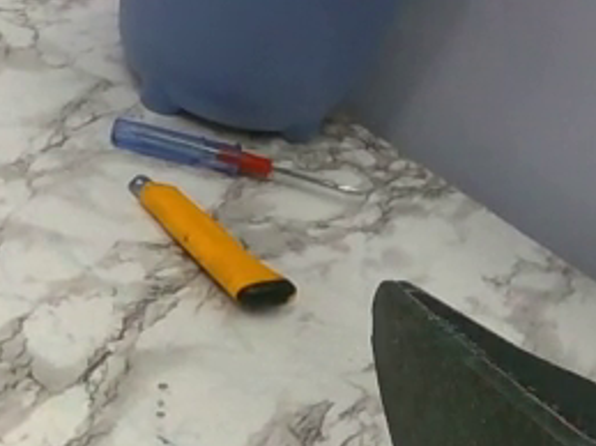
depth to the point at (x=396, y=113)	83.1cm
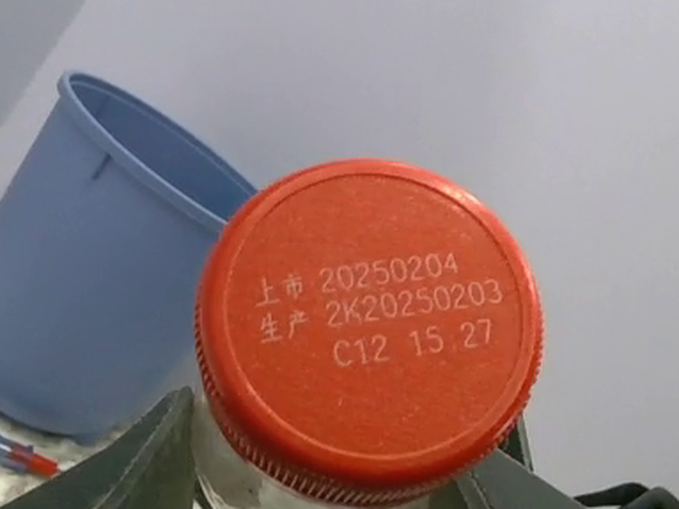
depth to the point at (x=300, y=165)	73.7cm
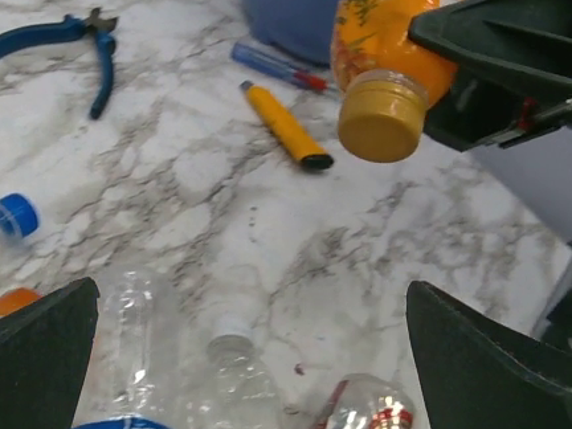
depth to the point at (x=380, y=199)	57.6cm
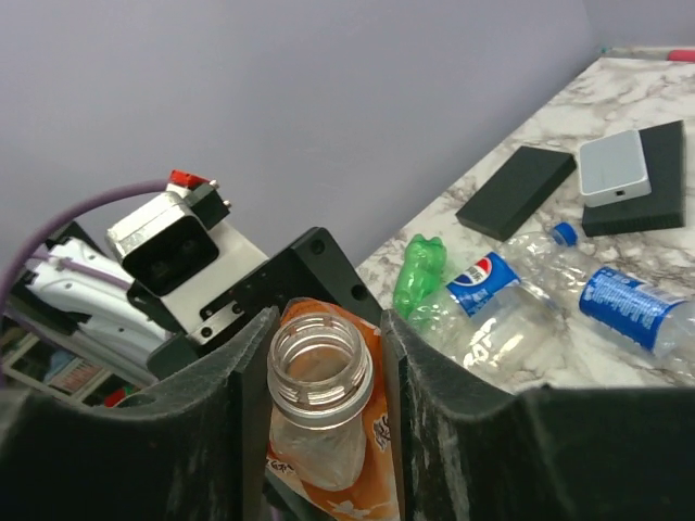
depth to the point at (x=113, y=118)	59.4cm
